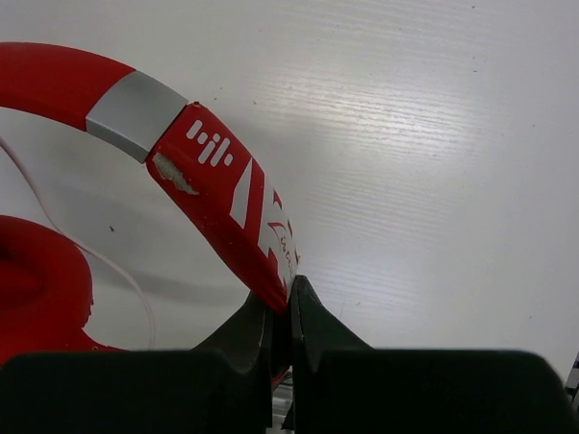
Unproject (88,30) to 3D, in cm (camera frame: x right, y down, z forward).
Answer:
(-15.0, -14.0, 28.3)

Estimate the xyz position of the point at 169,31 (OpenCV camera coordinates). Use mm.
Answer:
(-89, -137, 281)

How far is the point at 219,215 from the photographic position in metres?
0.089

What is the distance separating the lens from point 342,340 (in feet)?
0.262

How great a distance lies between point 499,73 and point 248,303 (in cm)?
27.2

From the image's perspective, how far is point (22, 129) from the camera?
11.87 inches

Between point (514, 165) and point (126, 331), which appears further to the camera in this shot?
point (126, 331)

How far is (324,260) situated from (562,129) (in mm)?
208

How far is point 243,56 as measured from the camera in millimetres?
283

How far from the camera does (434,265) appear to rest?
315mm

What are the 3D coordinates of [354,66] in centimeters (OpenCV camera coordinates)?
(4.8, -11.1, 28.1)

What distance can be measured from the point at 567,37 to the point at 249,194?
0.981 ft

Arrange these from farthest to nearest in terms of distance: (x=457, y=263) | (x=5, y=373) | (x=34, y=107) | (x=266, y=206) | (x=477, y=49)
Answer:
(x=457, y=263) > (x=477, y=49) > (x=266, y=206) > (x=34, y=107) > (x=5, y=373)

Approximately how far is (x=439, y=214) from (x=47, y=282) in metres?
0.269

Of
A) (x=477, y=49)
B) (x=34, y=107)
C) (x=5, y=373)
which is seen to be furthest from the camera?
(x=477, y=49)

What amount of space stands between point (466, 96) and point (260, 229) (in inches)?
9.85

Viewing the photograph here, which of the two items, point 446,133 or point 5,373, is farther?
point 446,133

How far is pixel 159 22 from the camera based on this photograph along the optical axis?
280 mm

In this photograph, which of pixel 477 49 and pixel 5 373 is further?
pixel 477 49

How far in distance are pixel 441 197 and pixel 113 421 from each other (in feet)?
1.001

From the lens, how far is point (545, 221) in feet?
0.991

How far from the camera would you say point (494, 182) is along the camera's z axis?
29.7cm

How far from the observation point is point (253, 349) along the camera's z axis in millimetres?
74
